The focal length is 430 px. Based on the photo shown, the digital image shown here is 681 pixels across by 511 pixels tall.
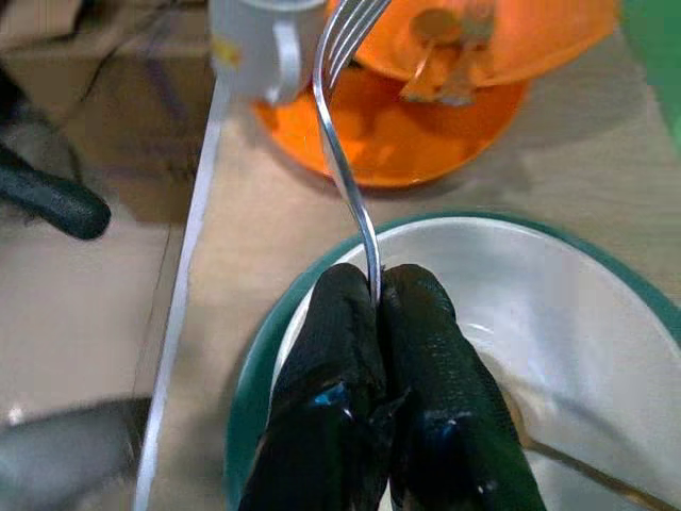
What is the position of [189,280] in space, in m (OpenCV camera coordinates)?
(-0.090, 0.018, 0.258)

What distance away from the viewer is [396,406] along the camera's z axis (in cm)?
6.3

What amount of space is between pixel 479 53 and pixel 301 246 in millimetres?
191

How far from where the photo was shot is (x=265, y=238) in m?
0.267

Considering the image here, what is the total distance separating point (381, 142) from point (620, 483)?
222 mm

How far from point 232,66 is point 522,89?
0.200 metres

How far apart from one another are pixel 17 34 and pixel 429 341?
2.559 feet

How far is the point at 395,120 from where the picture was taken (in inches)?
11.83

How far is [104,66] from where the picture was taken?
613 mm

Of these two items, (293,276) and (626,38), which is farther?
(626,38)

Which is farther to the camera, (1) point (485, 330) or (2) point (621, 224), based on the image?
(2) point (621, 224)

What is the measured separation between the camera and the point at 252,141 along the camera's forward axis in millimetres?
305

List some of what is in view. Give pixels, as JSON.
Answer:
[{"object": "silver fork", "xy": [346, 171]}]

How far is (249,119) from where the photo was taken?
0.315 m

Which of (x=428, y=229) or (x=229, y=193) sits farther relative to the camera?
(x=229, y=193)

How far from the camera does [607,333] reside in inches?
7.01

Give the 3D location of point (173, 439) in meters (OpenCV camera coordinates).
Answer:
(-0.084, 0.095, 0.216)

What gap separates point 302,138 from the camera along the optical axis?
291mm
